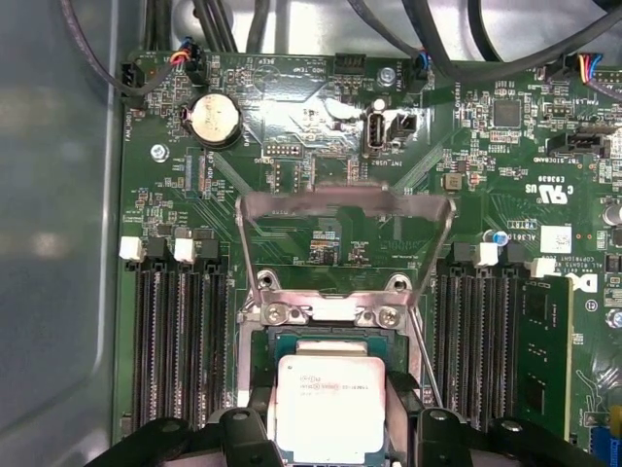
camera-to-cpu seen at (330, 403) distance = 15.1 cm.
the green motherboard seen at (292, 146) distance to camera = 16.3 cm.
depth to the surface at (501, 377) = 15.9 cm.
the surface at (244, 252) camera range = 16.2 cm.
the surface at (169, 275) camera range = 15.7 cm.
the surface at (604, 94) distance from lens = 14.9 cm.
